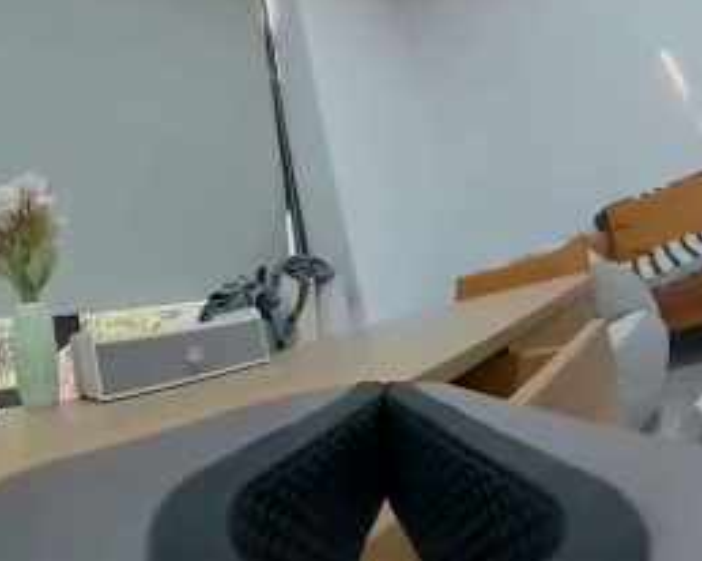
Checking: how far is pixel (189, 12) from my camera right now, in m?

About 1.415 meters

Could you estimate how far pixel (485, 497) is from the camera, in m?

About 0.082 meters

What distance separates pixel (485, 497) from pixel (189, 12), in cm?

About 188.9 centimeters

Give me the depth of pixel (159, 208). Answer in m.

About 1.298 meters

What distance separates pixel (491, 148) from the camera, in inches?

About 79.8 inches

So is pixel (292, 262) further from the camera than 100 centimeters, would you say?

Yes

